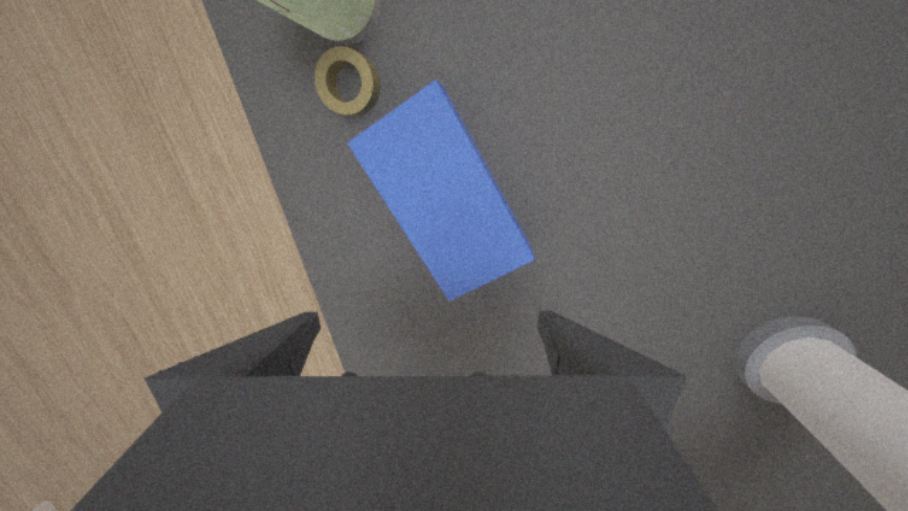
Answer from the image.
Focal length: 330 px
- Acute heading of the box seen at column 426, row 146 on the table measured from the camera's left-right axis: 59°
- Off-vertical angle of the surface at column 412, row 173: 90°
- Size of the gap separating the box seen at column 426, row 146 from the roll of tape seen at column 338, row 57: 1.9 centimetres
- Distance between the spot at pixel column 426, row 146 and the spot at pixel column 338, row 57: 10.6 centimetres
